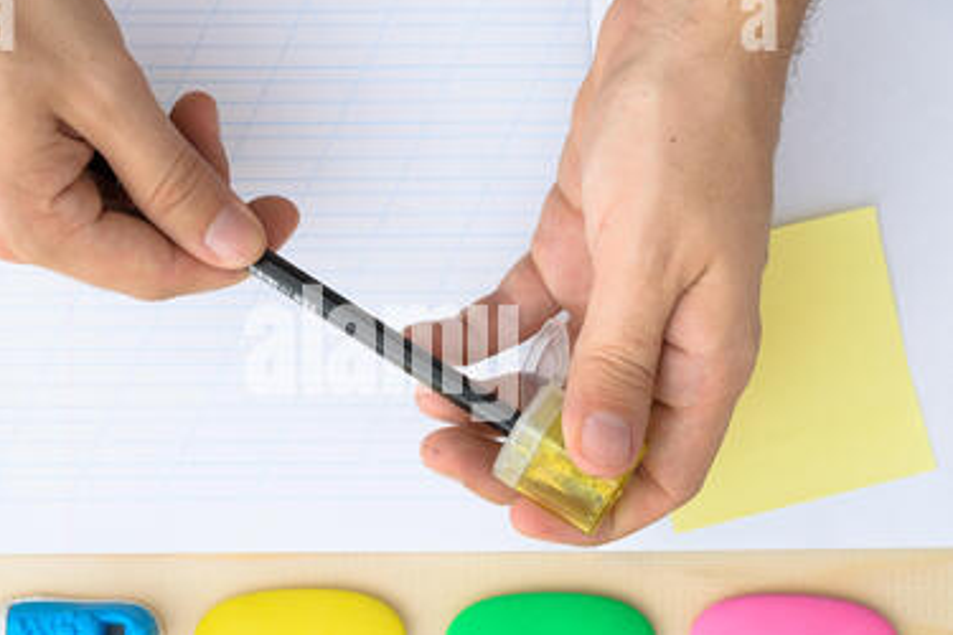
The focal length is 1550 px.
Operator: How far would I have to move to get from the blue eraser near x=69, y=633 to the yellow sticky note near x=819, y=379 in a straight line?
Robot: 22.7 cm
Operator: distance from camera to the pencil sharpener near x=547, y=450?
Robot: 39.6 cm
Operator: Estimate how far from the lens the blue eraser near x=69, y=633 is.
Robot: 44.2 cm
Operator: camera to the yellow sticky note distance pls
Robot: 44.8 cm
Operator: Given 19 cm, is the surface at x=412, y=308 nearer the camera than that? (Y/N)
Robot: N
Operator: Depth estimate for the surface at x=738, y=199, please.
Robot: 39.6 cm
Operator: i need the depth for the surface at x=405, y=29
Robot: 45.9 cm
